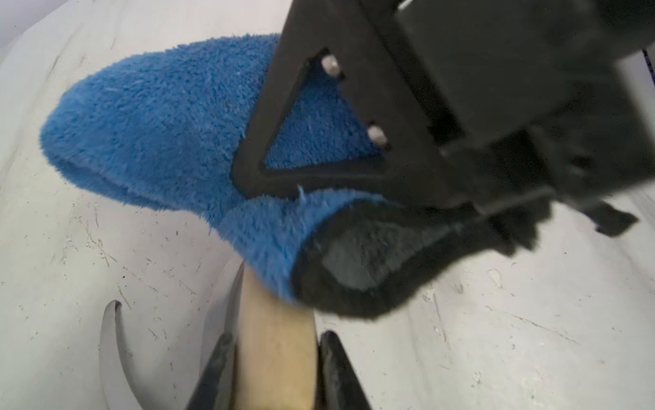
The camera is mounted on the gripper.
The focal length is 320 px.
[INFO] est. distance the blue rag at column 153, row 123 to the point at column 654, row 203: 11.7 in
[INFO] camera range to the blue rag at column 153, row 123: 4.1 in
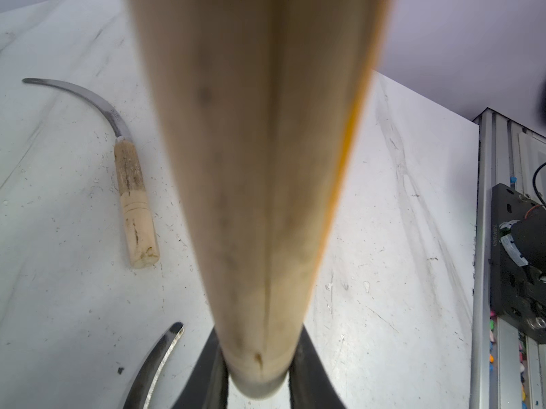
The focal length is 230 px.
[INFO] est. distance the point at column 410, row 383 to the point at column 427, row 31: 21.3 in
[INFO] camera range to the point at column 410, row 383: 8.1 in
